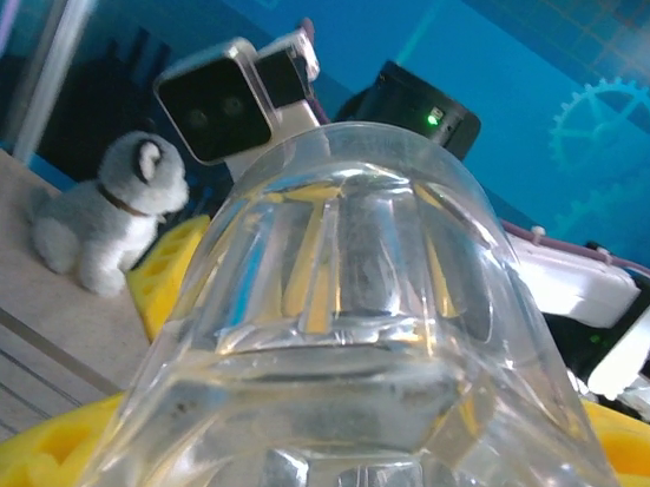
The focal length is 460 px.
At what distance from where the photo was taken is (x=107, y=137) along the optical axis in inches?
32.64

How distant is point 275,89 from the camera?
0.197 meters

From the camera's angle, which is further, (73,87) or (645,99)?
(73,87)

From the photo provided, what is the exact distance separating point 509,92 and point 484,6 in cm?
12.4

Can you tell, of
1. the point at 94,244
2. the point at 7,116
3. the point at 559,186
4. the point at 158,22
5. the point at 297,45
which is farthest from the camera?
the point at 7,116

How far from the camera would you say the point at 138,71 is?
78.2 centimetres

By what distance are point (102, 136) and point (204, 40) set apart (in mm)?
260

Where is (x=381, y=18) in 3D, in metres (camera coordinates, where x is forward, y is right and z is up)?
(0.673, 0.083, 0.331)

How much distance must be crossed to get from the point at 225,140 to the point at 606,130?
0.635 meters

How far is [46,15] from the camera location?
2.477 feet

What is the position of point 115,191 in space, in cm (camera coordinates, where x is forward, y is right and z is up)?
(61.0, -27.4, 6.8)

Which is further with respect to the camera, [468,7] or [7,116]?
[7,116]

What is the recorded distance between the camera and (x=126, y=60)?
0.782 meters

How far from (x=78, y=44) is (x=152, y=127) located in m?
0.186

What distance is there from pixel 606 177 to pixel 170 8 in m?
0.722

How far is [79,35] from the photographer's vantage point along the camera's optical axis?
30.95 inches

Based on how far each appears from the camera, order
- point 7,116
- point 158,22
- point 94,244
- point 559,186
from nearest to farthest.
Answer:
point 94,244, point 559,186, point 158,22, point 7,116

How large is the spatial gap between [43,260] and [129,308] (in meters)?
0.129

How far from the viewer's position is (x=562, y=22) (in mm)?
620

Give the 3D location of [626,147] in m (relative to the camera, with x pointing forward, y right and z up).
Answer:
(0.640, 0.434, 0.137)

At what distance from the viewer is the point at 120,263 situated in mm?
658

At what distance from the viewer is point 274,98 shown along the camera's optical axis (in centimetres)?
19.9
